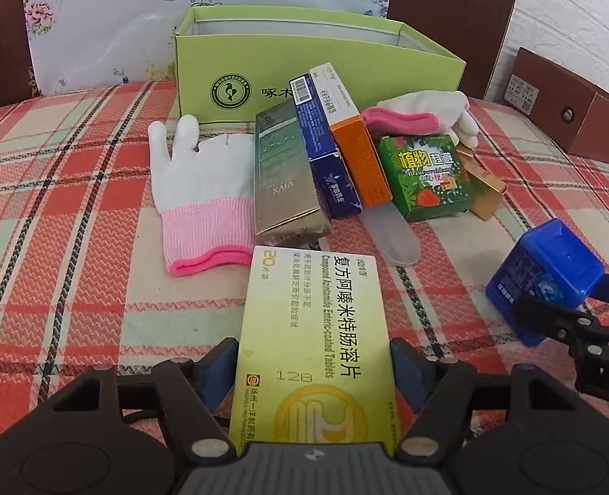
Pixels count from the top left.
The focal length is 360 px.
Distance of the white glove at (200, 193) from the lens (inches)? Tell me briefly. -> 9.0in, roughly.
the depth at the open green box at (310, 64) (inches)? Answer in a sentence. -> It's about 11.0in away.
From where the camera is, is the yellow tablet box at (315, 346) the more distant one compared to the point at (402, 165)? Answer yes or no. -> no
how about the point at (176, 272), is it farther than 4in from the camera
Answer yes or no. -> yes
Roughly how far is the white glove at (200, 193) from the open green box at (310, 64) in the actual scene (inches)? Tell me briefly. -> About 6.0in, straight-line.
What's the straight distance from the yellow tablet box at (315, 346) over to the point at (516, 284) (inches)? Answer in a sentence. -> I get 5.0in.
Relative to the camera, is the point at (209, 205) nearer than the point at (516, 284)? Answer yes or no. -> no
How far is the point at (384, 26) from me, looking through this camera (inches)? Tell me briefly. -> 15.5in from the camera.
